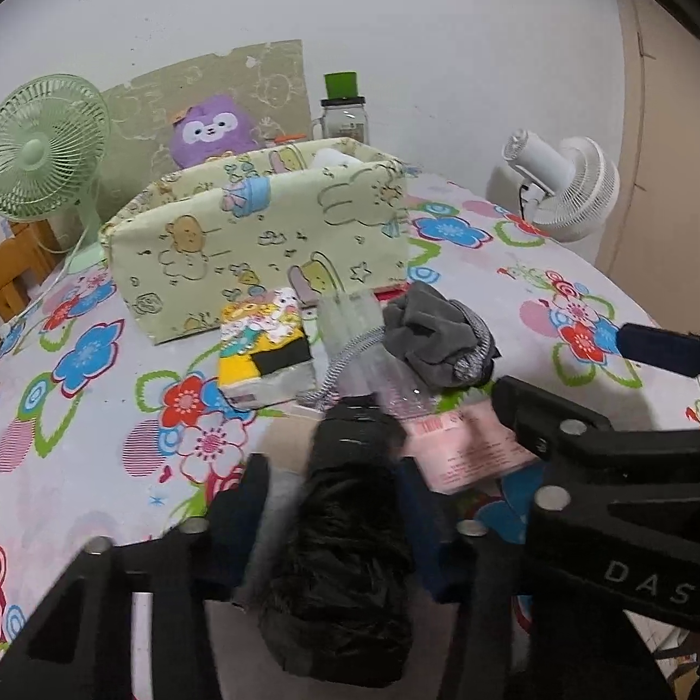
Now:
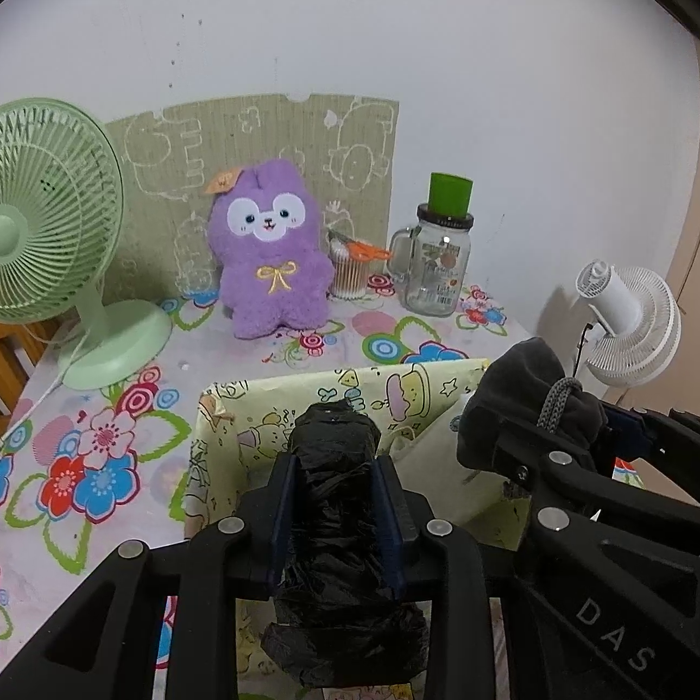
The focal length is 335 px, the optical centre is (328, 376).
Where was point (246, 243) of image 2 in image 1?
[196, 146]
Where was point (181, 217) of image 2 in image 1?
[152, 151]
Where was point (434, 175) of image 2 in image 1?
[327, 75]
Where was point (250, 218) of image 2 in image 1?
[197, 131]
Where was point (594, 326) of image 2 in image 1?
[530, 186]
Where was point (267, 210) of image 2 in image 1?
[209, 124]
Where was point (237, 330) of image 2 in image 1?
hidden
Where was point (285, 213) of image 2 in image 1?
[222, 123]
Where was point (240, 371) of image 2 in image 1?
hidden
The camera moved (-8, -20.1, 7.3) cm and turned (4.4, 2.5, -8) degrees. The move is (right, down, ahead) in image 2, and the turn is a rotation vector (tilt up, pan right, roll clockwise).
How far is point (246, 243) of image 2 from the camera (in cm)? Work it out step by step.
Match in image 1: (196, 146)
Lens distortion: too large to triangulate
Estimated depth ~ 33.8 cm
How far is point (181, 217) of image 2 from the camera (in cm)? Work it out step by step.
Match in image 1: (152, 151)
Lens distortion: too large to triangulate
Estimated depth ~ 38.6 cm
